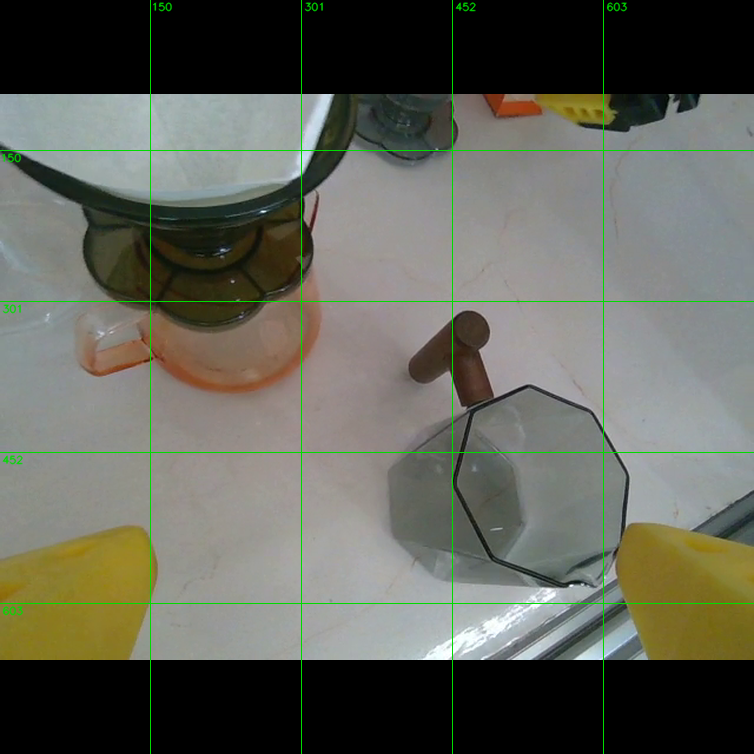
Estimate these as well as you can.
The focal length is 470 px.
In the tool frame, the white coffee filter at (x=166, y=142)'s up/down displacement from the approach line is 3 in up.
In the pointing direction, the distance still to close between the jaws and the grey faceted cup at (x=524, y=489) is 6 in.
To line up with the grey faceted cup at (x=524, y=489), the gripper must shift right.
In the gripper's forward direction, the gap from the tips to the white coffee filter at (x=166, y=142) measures 5 in.
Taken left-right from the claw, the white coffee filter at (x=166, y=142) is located 3 in left.
